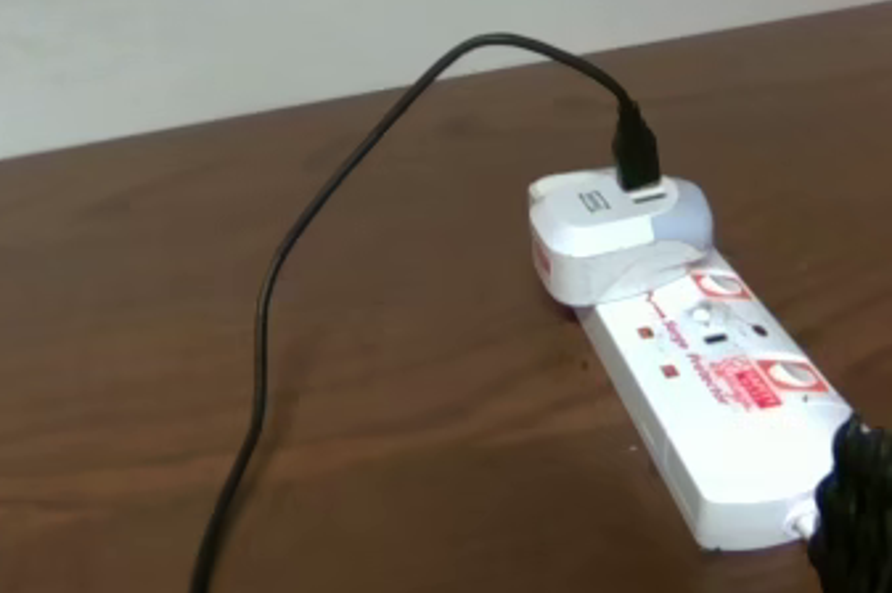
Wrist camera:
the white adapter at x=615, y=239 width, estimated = 48 millimetres
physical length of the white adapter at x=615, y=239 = 69 millimetres
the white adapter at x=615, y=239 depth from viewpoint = 329 millimetres
